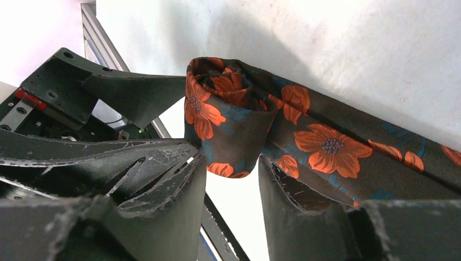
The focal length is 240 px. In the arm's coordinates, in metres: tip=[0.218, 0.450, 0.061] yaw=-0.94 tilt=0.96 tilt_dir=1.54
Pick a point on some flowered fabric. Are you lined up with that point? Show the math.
Flowered fabric: at (349, 154)
Where the gripper would land, going straight down: (243, 153)
Gap right in the picture: about 0.055 m
Gap up in the picture: about 0.008 m
Picture right, in the arm's axes = (cos(yaw), sin(yaw)) = (cos(-0.94), sin(-0.94)) = (0.590, -0.808)
Picture up, in the arm's axes = (-sin(yaw), cos(yaw)) = (0.808, 0.590)
Move = gap right * picture right + gap up * picture up = 0.055 * (0.590, -0.808) + 0.008 * (0.808, 0.590) = (0.039, -0.040) m
New position = tip + move = (0.218, 0.450) + (0.039, -0.040) = (0.257, 0.410) m
Distance to move = sqrt(0.039^2 + (-0.040)^2) = 0.056 m
Lined up (within 0.02 m)? 0.056 >= 0.02, so no
